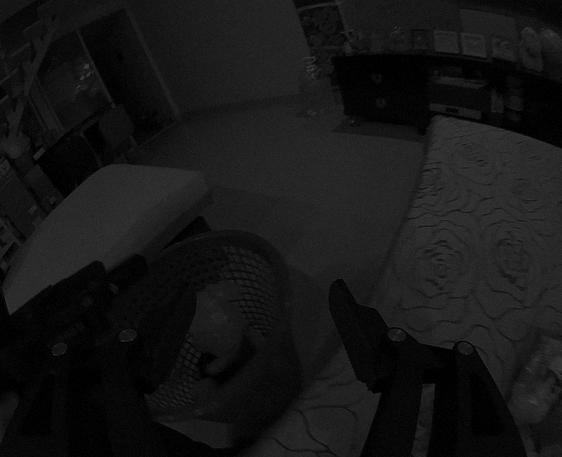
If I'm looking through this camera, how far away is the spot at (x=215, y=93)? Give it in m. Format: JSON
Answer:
{"estimate_m": 2.506}
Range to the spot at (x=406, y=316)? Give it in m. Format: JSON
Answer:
{"estimate_m": 0.202}
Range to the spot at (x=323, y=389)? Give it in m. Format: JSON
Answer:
{"estimate_m": 0.178}
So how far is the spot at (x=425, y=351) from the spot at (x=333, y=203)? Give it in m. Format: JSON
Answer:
{"estimate_m": 0.919}
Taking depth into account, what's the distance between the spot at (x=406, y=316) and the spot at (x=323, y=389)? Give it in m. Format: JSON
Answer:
{"estimate_m": 0.098}
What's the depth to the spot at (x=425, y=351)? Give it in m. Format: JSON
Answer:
{"estimate_m": 0.073}
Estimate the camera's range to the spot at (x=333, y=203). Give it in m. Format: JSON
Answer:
{"estimate_m": 0.969}
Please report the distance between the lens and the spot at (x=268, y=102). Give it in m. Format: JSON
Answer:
{"estimate_m": 2.173}
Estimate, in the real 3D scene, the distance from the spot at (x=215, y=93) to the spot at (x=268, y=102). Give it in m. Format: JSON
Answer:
{"estimate_m": 0.776}
